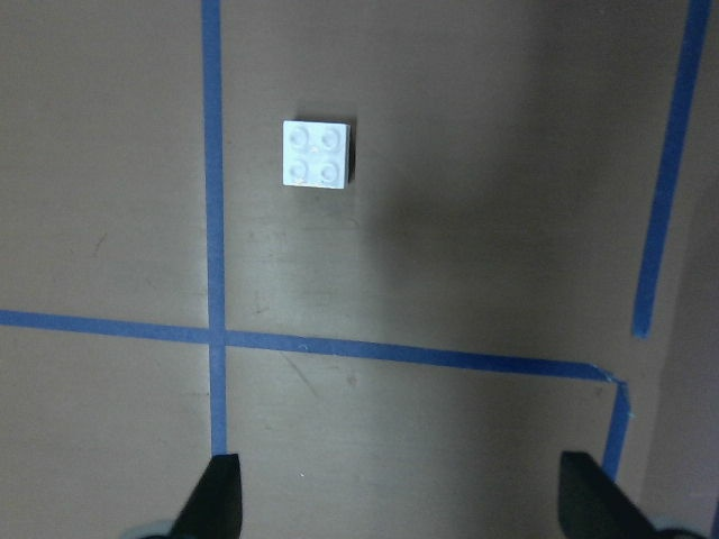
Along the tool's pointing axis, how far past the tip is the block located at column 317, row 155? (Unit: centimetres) approx. 11.7 centimetres
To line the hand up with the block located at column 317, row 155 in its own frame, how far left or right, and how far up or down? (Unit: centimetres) left 3.6 centimetres, up 10.4 centimetres
